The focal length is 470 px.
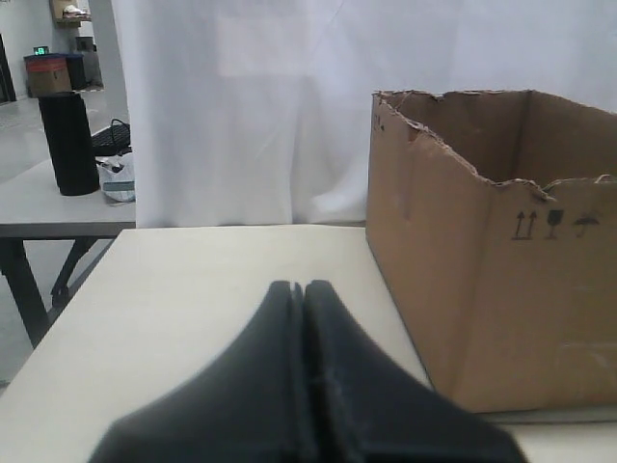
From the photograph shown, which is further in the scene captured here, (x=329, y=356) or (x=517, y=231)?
(x=517, y=231)

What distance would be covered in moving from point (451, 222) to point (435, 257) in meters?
0.05

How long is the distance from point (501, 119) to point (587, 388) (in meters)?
0.31

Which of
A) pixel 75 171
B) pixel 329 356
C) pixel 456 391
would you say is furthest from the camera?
pixel 75 171

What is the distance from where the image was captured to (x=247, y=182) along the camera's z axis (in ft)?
2.26

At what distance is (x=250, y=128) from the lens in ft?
2.16

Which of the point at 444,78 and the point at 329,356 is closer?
the point at 329,356

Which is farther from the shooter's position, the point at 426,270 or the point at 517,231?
the point at 426,270

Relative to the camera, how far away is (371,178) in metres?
0.57

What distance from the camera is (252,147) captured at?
67.1 centimetres

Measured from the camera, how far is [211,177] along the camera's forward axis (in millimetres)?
685

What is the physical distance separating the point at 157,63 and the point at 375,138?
11.85 inches

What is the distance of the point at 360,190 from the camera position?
2.260 feet

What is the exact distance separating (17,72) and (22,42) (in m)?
0.28

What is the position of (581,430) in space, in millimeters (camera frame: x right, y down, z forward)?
(205, 164, 356)

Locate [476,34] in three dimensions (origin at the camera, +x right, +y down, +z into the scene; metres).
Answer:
(0.214, -0.221, 0.602)

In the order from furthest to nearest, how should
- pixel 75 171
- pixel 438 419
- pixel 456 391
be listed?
pixel 75 171
pixel 456 391
pixel 438 419

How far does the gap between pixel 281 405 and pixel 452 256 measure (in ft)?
0.94

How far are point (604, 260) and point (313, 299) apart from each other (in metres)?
0.26

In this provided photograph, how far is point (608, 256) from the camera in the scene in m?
0.29

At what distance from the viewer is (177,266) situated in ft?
1.97

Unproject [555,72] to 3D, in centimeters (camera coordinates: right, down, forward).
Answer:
(32.3, -17.8, 62.2)

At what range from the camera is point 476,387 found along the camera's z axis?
0.35 m
